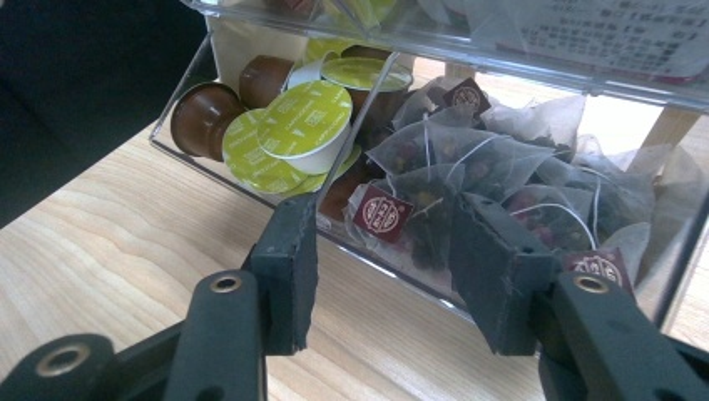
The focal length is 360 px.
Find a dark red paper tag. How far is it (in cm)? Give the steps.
Position in the image: (382, 214)
Endpoints: (359, 204), (403, 225)
Size in the image = √((403 - 359)² + (225 - 204)²) = 49 px
True size ≈ 2.0 cm
Distance = focal length × true size / size in the image = 360 × 2.0 / 49 = 14.7 cm
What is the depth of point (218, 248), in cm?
26.1
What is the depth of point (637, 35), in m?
0.095
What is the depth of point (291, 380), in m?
0.195
